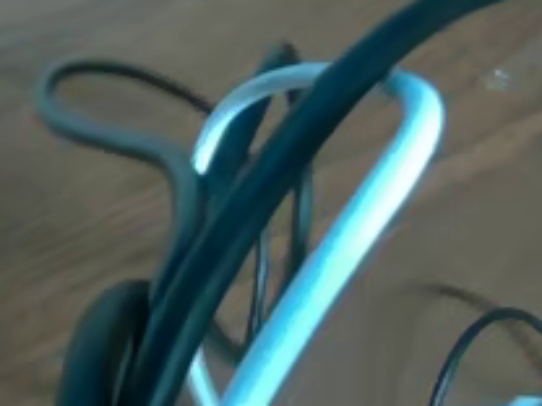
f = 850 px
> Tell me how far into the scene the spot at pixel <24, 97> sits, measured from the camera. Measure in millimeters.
Around 454 millimeters.
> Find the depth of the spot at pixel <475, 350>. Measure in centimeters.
Around 43.4 centimeters.
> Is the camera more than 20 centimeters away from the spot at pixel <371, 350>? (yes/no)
Yes.
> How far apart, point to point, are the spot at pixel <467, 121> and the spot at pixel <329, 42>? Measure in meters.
Around 0.089 meters.
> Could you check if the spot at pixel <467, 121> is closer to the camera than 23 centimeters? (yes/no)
No.
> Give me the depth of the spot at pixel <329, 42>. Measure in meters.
Around 0.507 meters.
